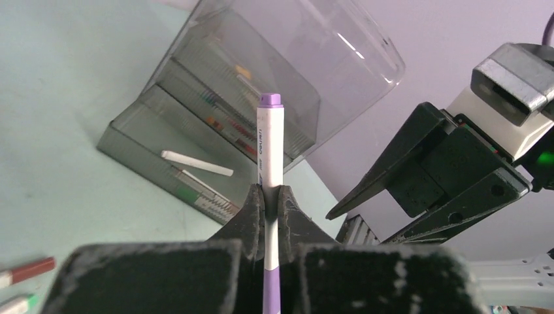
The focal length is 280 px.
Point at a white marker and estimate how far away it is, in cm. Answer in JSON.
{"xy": [220, 170], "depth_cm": 46.7}
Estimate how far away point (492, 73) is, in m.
0.167
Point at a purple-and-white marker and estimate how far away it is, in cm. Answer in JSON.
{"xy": [270, 110], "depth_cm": 13.0}
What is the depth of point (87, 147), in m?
0.345
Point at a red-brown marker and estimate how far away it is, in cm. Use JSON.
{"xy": [12, 276], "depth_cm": 22.9}
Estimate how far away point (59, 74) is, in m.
0.376
